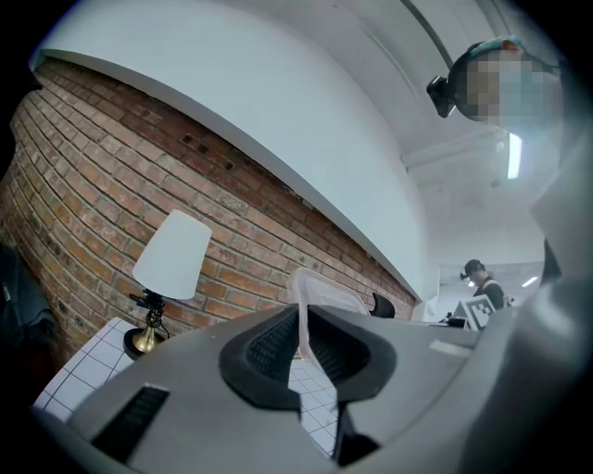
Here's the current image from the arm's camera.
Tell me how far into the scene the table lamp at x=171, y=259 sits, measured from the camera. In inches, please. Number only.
9.0
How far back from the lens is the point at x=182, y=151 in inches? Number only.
14.4
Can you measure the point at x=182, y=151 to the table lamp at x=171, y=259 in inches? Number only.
15.9
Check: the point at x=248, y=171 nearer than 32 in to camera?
yes
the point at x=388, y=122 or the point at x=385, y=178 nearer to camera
point at x=385, y=178
